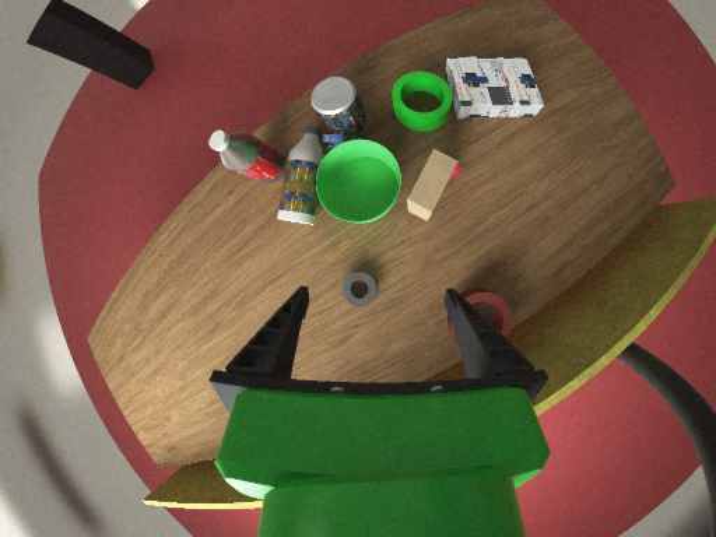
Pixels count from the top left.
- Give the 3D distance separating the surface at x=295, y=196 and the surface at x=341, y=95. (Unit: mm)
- 181 mm
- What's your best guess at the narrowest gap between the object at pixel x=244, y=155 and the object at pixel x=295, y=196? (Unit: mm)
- 21 mm
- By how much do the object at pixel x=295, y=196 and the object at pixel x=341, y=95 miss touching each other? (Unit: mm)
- 14 mm
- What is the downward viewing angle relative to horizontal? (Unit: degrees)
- 78 deg
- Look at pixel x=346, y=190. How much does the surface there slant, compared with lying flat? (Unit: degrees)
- 0 deg
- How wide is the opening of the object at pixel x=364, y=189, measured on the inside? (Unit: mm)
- 133 mm
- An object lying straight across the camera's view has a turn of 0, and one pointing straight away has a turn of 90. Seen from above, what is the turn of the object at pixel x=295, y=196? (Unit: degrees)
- 80 deg
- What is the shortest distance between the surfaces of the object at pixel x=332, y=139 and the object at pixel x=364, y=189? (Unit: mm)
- 15 mm
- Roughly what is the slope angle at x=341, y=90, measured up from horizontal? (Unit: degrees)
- 0 deg
